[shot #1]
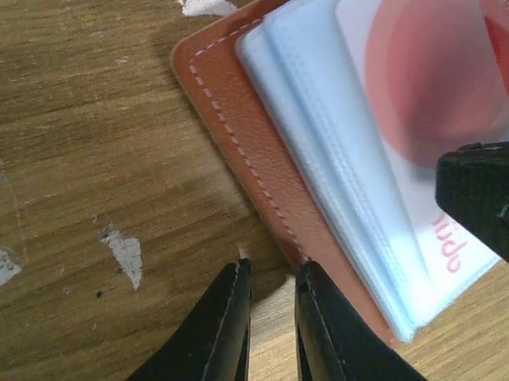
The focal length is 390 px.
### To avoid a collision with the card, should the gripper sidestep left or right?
left

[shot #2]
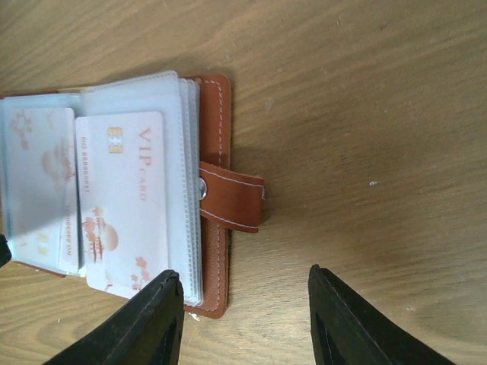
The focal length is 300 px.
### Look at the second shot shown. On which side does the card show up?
left

